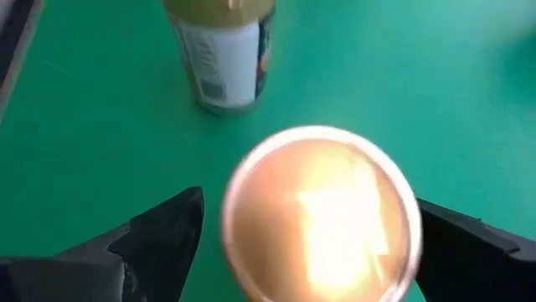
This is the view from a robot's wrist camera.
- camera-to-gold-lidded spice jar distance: 7.8 centimeters
